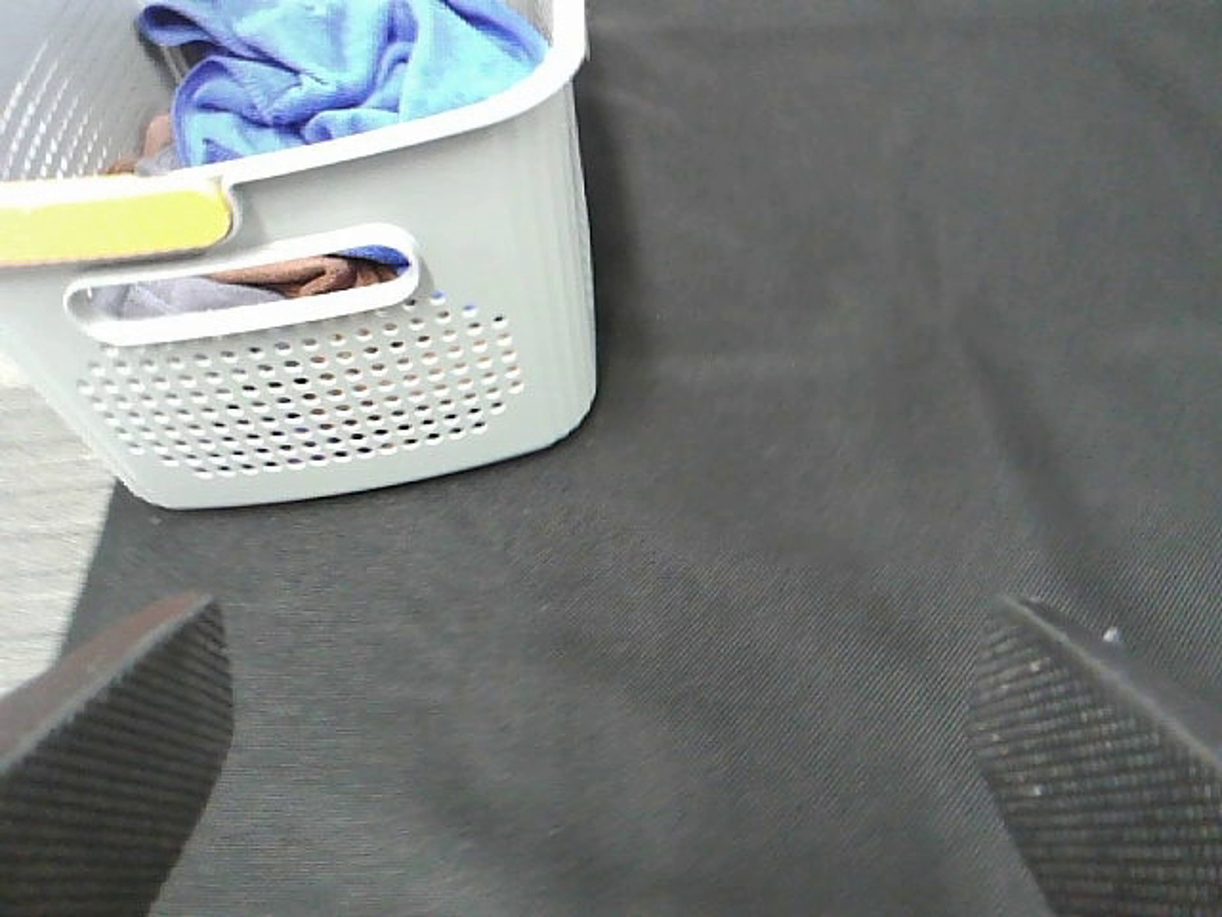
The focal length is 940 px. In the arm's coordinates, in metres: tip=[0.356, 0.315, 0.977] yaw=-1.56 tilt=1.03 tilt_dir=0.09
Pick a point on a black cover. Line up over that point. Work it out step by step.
Black cover: pixel (821, 381)
Spot straight below the gripper: below the image
Gap right in the image ~ 0.081 m
Gap up in the image ~ 0.251 m
Image right, in the arm's axes = (cos(yaw), sin(yaw)) = (cos(-1.56), sin(-1.56)) = (0.011, -1.000)
Image up, in the arm's axes = (-sin(yaw), cos(yaw)) = (1.000, 0.011)
Move = gap right * image right + gap up * image up = 0.081 * (0.011, -1.000) + 0.251 * (1.000, 0.011) = (0.252, -0.078) m
Goal = tip + move = (0.356, 0.315) + (0.252, -0.078) = (0.608, 0.237) m
Length of the move = sqrt(0.252**2 + (-0.078)**2) = 0.264 m
Lined up before the move (within 0.02 m)? 0.264 >= 0.02, so no
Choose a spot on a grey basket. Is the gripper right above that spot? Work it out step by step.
Grey basket: pixel (380, 381)
Spot straight below the gripper: below the image
Gap right in the image ~ -0.110 m
Gap up in the image ~ 0.196 m
Image right, in the arm's axes = (cos(yaw), sin(yaw)) = (cos(-1.56), sin(-1.56)) = (0.011, -1.000)
Image up, in the arm's axes = (-sin(yaw), cos(yaw)) = (1.000, 0.011)
Move = gap right * image right + gap up * image up = -0.110 * (0.011, -1.000) + 0.196 * (1.000, 0.011) = (0.195, 0.112) m
Goal = tip + move = (0.356, 0.315) + (0.195, 0.112) = (0.551, 0.427) m
Length of the move = sqrt(0.195**2 + 0.112**2) = 0.225 m
Lined up (within 0.02 m)? 0.225 >= 0.02, so no
